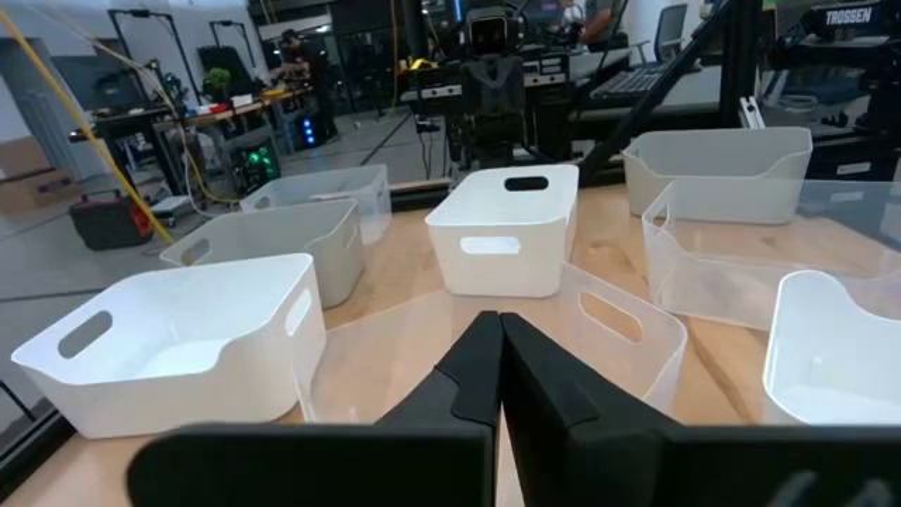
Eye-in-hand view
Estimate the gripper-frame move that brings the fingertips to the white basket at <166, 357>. 293 millimeters left / 186 millimeters down / 286 millimeters forward.
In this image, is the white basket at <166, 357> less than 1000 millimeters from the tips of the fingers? Yes.
